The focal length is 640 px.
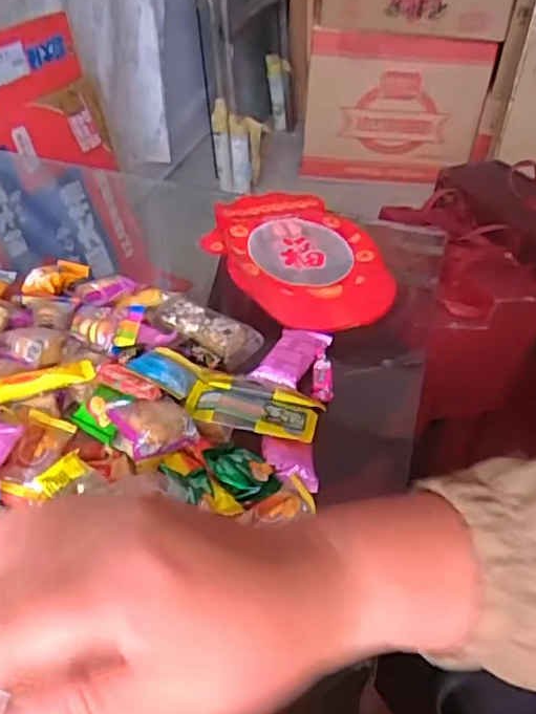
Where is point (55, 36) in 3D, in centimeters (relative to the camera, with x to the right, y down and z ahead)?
(-37.2, -55.4, 118.9)

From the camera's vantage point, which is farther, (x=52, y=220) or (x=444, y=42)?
(x=444, y=42)

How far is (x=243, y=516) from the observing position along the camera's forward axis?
420 mm

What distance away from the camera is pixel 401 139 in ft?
5.727

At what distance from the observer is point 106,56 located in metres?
1.421

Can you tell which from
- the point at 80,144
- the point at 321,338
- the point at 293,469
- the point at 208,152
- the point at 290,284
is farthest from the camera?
the point at 208,152

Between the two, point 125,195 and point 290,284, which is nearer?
point 290,284

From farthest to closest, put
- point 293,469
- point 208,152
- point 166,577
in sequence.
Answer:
1. point 208,152
2. point 293,469
3. point 166,577

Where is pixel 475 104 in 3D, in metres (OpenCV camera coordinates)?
(0.503, -0.604, 1.636)

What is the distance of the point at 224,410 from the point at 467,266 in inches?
18.84

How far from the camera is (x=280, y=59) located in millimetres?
1895

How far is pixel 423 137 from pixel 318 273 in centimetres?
123.0

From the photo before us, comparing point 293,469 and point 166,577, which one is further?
point 293,469

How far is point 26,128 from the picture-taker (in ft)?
3.743

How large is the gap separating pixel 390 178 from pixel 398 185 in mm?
32

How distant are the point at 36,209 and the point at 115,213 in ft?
0.618

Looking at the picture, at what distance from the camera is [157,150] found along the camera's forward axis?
1682mm

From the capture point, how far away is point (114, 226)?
1.366 metres

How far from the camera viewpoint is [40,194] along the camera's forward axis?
3.983 feet

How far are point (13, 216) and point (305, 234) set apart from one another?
660mm

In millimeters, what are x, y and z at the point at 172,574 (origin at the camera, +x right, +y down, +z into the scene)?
(-29, 66, 188)

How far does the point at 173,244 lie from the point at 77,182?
0.270m

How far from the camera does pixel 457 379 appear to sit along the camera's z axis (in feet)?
2.776
